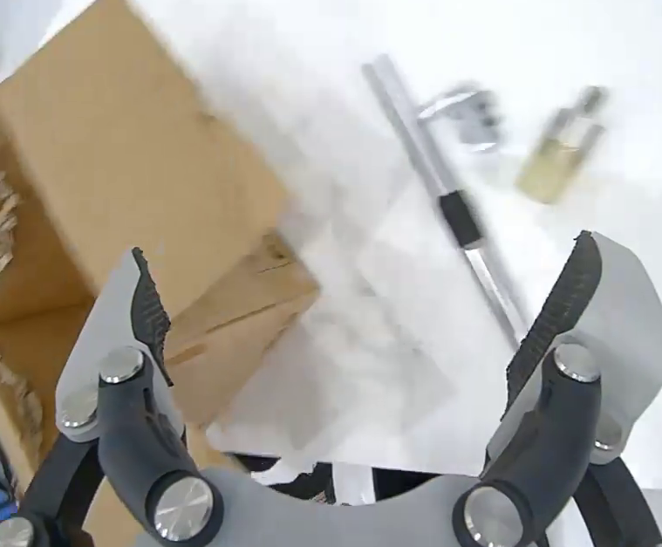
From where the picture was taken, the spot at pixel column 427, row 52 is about 252 mm away.
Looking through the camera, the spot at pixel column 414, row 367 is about 318 mm away.
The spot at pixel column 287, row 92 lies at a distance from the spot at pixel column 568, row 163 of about 224 mm.
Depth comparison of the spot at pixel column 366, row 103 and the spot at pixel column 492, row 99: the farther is the spot at pixel column 366, row 103.
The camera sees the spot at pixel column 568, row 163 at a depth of 200 mm.
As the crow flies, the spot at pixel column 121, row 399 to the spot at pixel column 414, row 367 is 260 mm.
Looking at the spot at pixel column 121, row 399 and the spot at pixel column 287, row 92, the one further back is the spot at pixel column 287, row 92.
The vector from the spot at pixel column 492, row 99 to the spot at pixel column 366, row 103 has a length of 91 mm.
